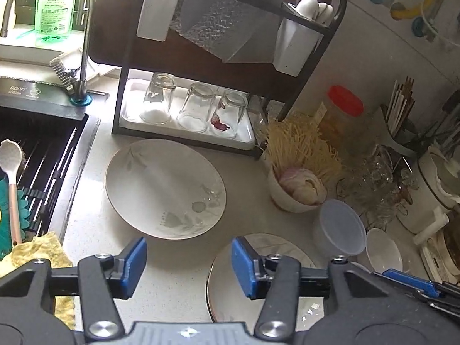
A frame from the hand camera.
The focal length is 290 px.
- I'd like to know the width of the plate at (163,188).
A: 18.4 cm B: 12.4 cm
- A
- If you measured straight from the dish rack at (48,150) to the plate at (163,188) with a ruler, what would you get?
A: 25.3 cm B: 57.1 cm C: 38.0 cm
- A
- How far off is the plate at (163,188) from whoever took this picture?
A: 18.4 cm B: 73.1 cm C: 29.2 cm D: 46.2 cm
- D
- Looking at this photo, what's the depth of the white spoon at (9,154)?
A: 29.5 cm B: 71.6 cm C: 46.0 cm
- C
